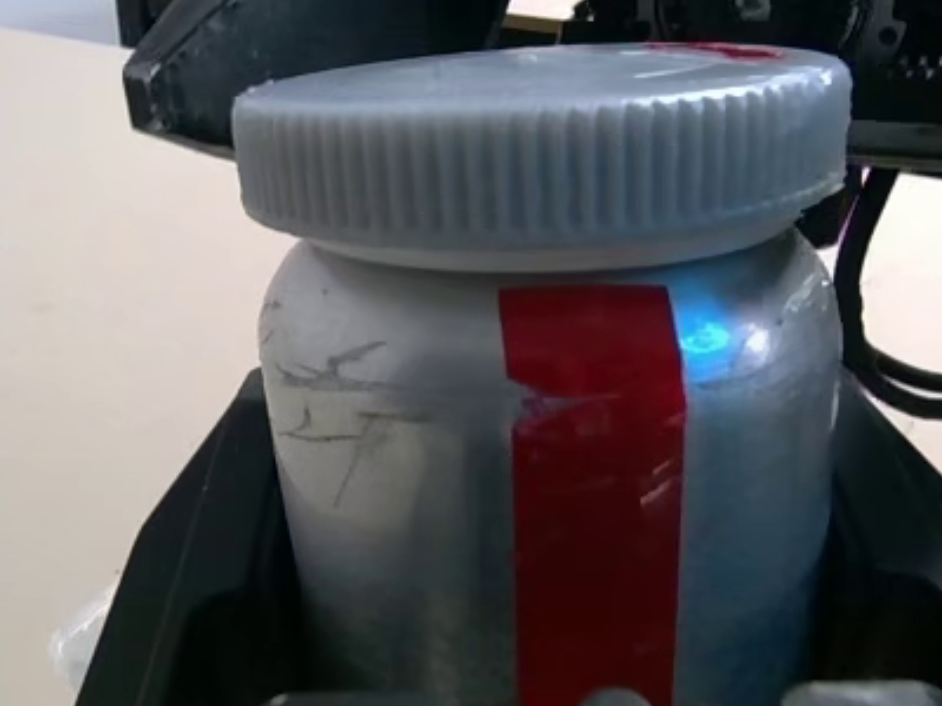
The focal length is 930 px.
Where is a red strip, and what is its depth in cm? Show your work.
Location: (594, 351)
Edge pixels: (514, 513), (679, 506)
Size in pixels = √((679 - 514)² + (513 - 506)²) = 165 px
Actual size ≈ 1.3 cm
Depth = focal length · actual size / size in pixels = 930 · 1.3 / 165 = 7.3 cm
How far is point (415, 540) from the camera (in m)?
0.07
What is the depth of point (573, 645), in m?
0.07
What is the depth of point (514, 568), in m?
0.07
